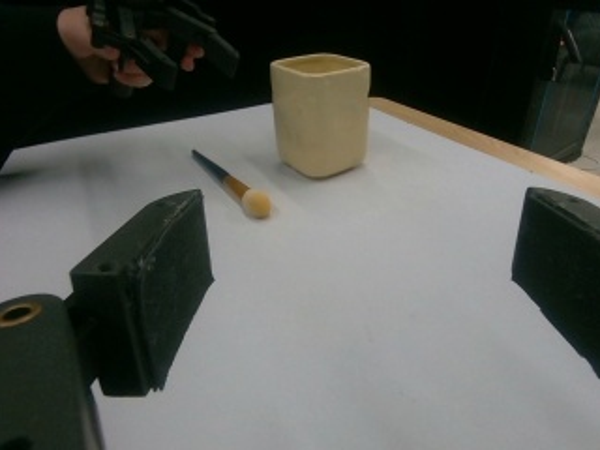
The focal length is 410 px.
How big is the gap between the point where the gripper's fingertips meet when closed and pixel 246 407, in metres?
0.147

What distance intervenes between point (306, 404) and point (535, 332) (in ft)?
0.493

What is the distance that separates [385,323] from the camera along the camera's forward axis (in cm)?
26.2

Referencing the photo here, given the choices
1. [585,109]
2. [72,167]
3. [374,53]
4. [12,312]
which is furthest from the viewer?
[585,109]

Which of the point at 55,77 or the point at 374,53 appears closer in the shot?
the point at 55,77

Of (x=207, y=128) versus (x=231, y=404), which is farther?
(x=207, y=128)

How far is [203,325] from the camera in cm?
27.3

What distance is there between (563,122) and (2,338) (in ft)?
7.168

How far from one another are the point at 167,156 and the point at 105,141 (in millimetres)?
116

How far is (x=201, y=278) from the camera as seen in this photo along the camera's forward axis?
0.103 meters

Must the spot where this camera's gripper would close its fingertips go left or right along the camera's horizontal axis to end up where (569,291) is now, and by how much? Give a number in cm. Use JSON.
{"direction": "right", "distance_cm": 4.1}

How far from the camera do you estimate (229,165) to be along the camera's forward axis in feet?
1.594

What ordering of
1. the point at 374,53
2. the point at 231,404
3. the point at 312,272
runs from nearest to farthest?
the point at 231,404 → the point at 312,272 → the point at 374,53

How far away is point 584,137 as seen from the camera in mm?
2075

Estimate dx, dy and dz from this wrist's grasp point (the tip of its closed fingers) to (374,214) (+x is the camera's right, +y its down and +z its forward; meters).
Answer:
(0.052, -0.018, 0.266)

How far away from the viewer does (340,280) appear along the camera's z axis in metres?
0.302

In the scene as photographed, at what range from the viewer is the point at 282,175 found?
18.00 inches

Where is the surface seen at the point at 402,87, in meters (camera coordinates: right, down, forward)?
(0.378, -0.507, 1.471)

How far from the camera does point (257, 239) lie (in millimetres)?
353

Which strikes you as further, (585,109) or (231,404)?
(585,109)

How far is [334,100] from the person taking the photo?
1.284 ft

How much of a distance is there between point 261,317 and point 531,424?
167mm

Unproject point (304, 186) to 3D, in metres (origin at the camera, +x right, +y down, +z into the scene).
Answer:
(0.006, -0.041, 0.432)

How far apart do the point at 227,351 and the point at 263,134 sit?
1.236ft

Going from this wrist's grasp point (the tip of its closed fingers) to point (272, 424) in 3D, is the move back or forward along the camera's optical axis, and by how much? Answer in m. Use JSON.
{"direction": "forward", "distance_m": 0.098}

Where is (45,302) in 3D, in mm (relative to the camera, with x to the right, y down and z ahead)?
(-42, 13, 70)

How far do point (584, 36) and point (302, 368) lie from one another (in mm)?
1944
